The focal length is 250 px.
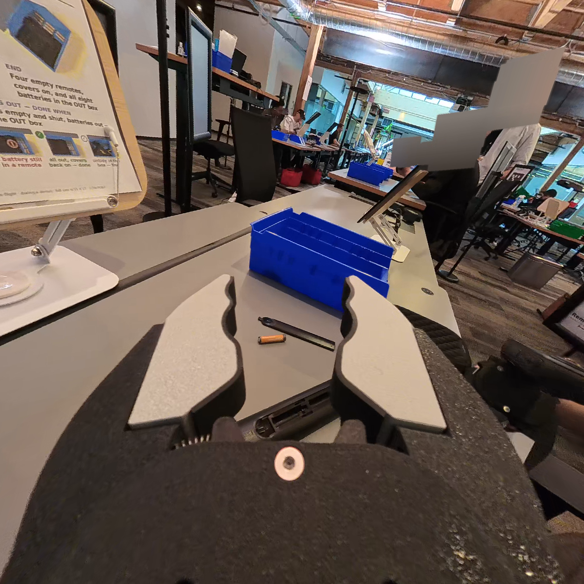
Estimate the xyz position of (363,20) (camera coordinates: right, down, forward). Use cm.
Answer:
(127.7, -487.5, 440.5)

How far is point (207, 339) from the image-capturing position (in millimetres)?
84

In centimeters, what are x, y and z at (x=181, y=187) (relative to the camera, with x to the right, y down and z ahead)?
(-110.7, -105.2, 246.0)

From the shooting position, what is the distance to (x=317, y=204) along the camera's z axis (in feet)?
4.230

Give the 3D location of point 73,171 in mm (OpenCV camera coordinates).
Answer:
(-248, -136, 277)

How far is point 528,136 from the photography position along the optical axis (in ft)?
6.317

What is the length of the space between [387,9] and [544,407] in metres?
6.665

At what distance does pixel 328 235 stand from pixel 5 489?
61.1cm

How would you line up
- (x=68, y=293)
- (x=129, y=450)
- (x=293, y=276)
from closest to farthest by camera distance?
(x=129, y=450)
(x=68, y=293)
(x=293, y=276)

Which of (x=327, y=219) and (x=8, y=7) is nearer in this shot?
(x=8, y=7)

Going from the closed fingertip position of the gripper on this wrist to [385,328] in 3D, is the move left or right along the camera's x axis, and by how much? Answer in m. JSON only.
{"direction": "right", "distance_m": 0.036}

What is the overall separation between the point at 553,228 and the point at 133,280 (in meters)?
4.967

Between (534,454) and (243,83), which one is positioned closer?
(534,454)

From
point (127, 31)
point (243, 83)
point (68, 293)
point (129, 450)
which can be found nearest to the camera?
point (129, 450)

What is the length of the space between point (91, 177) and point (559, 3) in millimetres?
5858

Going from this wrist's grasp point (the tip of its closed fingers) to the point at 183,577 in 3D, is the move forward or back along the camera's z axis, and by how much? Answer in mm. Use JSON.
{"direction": "back", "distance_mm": 108}

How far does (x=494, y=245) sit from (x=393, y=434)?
238.21 inches

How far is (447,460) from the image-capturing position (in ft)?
0.177

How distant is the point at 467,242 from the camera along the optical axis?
450.9cm

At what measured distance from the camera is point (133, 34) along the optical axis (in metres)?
3.772

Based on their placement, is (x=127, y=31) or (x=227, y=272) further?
(x=127, y=31)

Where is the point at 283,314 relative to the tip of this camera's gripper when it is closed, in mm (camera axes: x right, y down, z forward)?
(-15, 49, 295)

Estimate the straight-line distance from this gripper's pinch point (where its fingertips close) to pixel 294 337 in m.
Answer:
0.269

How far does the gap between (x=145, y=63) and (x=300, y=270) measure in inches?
227.52

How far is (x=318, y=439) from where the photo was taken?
0.905 ft

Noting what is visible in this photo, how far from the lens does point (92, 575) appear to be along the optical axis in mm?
36

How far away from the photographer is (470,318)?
2.223 m
